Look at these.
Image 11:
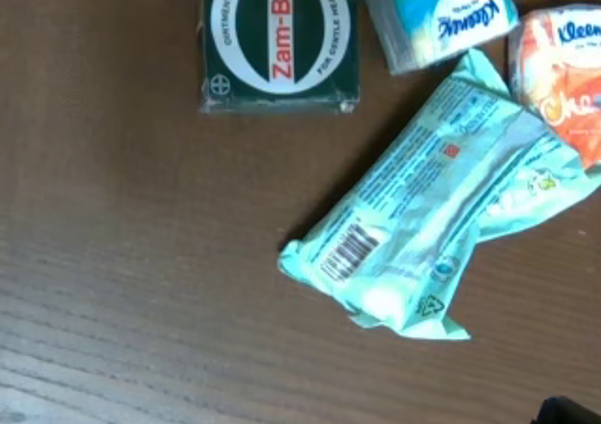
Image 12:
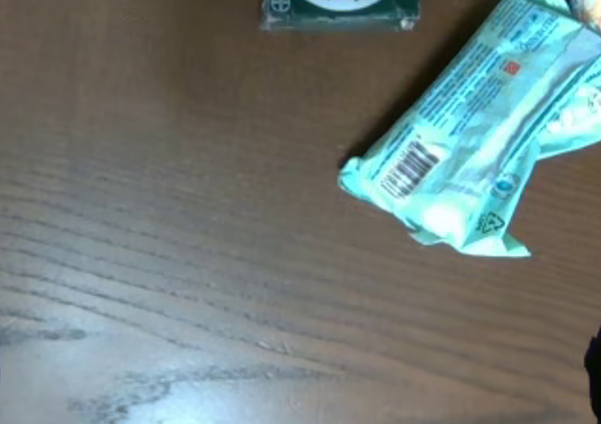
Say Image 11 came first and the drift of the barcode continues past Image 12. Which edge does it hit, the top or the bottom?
the top
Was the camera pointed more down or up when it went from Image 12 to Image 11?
up
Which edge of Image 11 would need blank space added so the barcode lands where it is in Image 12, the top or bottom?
bottom
